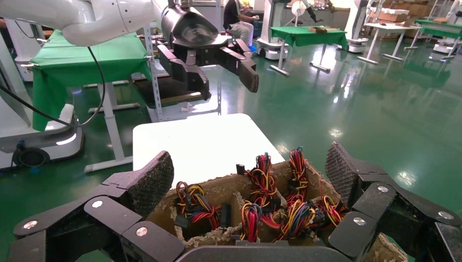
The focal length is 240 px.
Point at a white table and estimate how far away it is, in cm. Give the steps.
Pixel: (196, 142)
Edge pixels: (133, 159), (265, 137)
Size in pixels = √((265 − 133)² + (159 − 137)²) = 134 px
True size ≈ 52.9 cm
Depth = focal length × true size ÷ size in pixels = 240 × 52.9 ÷ 134 = 94.7 cm
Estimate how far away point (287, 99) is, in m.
2.793
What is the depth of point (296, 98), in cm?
279.3
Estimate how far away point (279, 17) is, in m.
3.808
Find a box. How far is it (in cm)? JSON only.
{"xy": [222, 186], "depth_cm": 46.5}
